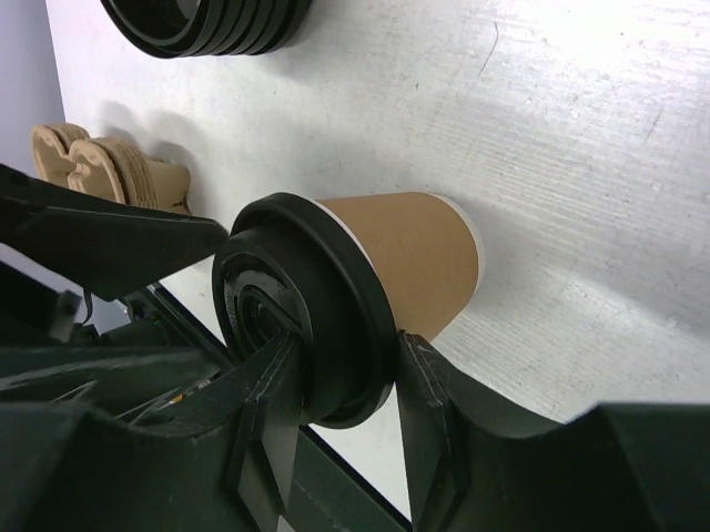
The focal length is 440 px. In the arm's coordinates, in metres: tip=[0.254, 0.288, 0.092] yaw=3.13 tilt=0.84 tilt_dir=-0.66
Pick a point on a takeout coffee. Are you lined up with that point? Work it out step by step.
Takeout coffee: at (411, 249)
Going straight down, the gripper lands at: (467, 250)
Offset right in the picture ≈ 0.009 m (as if seen from straight overhead; perspective puts the point's pixel left of the landing spot)
Offset up in the picture ≈ 0.020 m
Picture right, in the arm's axes = (cos(yaw), sin(yaw)) = (cos(3.13), sin(3.13)) = (-1.000, 0.012)
Picture up, in the arm's axes = (-sin(yaw), cos(yaw)) = (-0.012, -1.000)
Move = offset right * picture right + offset up * picture up = 0.009 * (-1.000, 0.012) + 0.020 * (-0.012, -1.000) = (-0.009, -0.020) m
Goal = tip + move = (0.254, 0.288) + (-0.009, -0.020) = (0.245, 0.268) m
Distance to move = sqrt((-0.009)^2 + (-0.020)^2) = 0.022 m
Lined up (within 0.02 m)? 0.022 >= 0.02, so no
